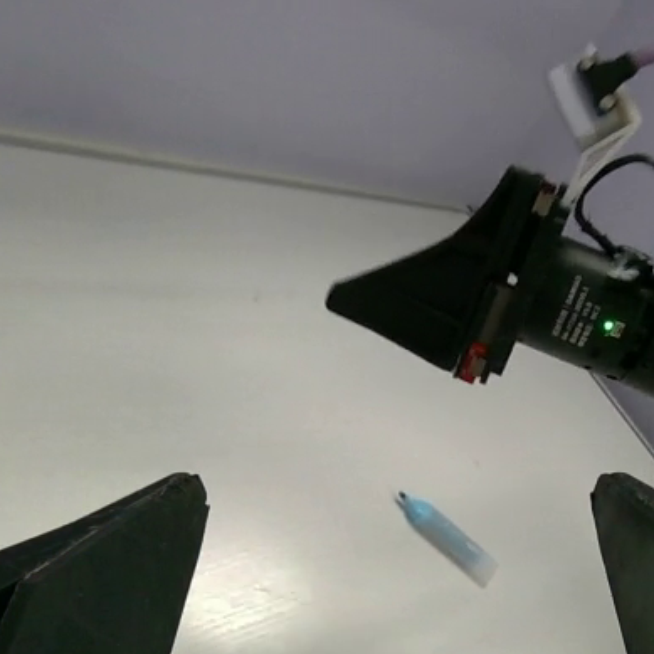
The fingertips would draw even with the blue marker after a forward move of 20.0 centimeters.
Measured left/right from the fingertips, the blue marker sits 0.7 centimeters to the right.
